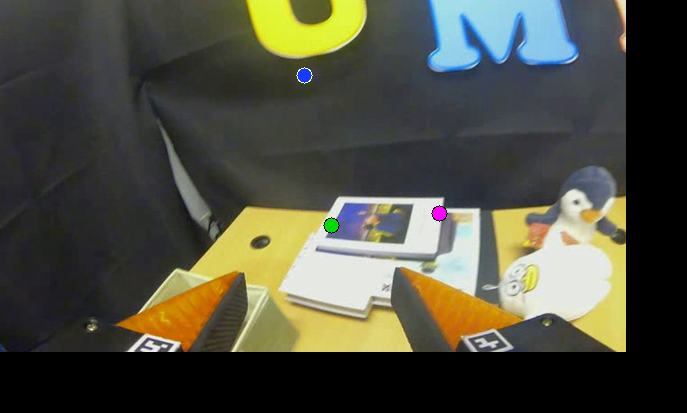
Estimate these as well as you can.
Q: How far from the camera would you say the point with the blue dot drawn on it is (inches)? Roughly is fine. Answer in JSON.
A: {"estimate_in": 27}
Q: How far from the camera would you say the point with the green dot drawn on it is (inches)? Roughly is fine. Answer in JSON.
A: {"estimate_in": 23}
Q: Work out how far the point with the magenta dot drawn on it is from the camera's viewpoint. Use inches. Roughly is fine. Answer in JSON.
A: {"estimate_in": 21}
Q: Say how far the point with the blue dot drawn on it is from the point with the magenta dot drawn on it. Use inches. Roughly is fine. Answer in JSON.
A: {"estimate_in": 19}
